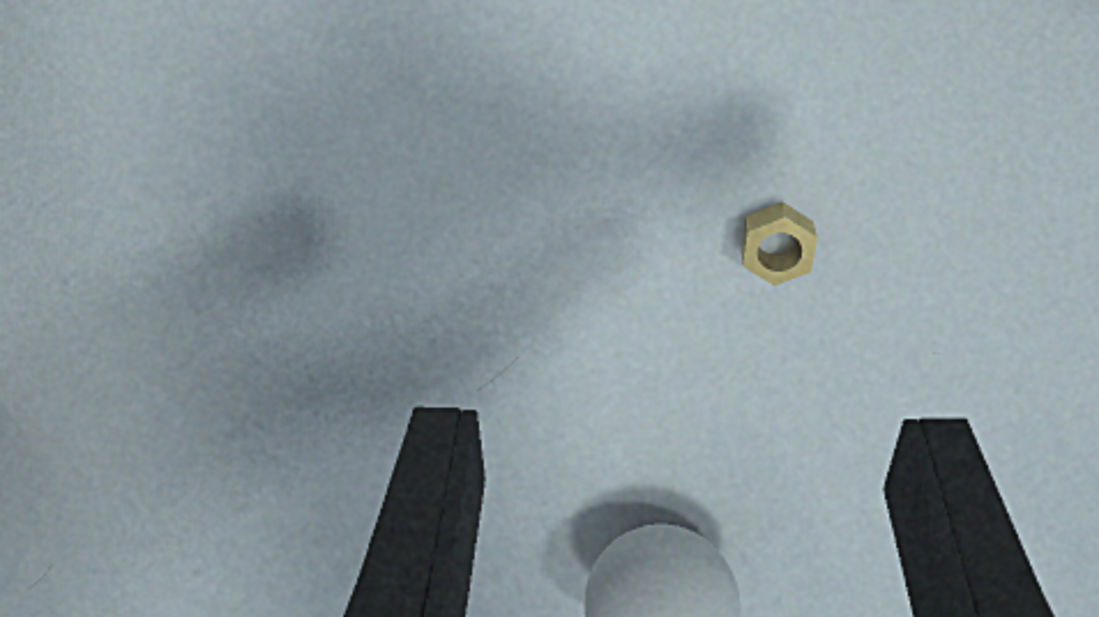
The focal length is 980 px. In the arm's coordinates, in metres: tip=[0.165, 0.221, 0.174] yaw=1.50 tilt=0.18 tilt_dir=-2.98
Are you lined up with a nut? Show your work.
Nut: pixel (786, 261)
Where the gripper would land: (683, 178)
Gap right in the picture ≈ 0.025 m
Gap up in the picture ≈ -0.018 m
Picture right, in the arm's axes = (cos(yaw), sin(yaw)) = (cos(1.50), sin(1.50)) = (0.071, 0.997)
Picture up, in the arm's axes = (-sin(yaw), cos(yaw)) = (-0.997, 0.071)
Move = gap right × picture right + gap up × picture up = 0.025 × (0.071, 0.997) + (-0.018) × (-0.997, 0.071) = (0.020, 0.024) m
Target = tip + move = (0.165, 0.221) + (0.020, 0.024) = (0.185, 0.245) m
Distance to move = √(0.020² + 0.024²) = 0.031 m
Lined up (within 0.02 m)? 0.031 ≥ 0.02, so no
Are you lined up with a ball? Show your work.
Ball: pixel (662, 606)
Where the gripper would land: (683, 178)
Gap right in the picture ≈ -0.001 m
Gap up in the picture ≈ -0.103 m
Picture right, in the arm's axes = (cos(yaw), sin(yaw)) = (cos(1.50), sin(1.50)) = (0.071, 0.997)
Picture up, in the arm's axes = (-sin(yaw), cos(yaw)) = (-0.997, 0.071)
Move = gap right × picture right + gap up × picture up = -0.001 × (0.071, 0.997) + (-0.103) × (-0.997, 0.071) = (0.103, -0.008) m
Target = tip + move = (0.165, 0.221) + (0.103, -0.008) = (0.268, 0.213) m
Distance to move = √(0.103² + (-0.008)²) = 0.103 m
Lined up (within 0.02 m)? 0.103 ≥ 0.02, so no
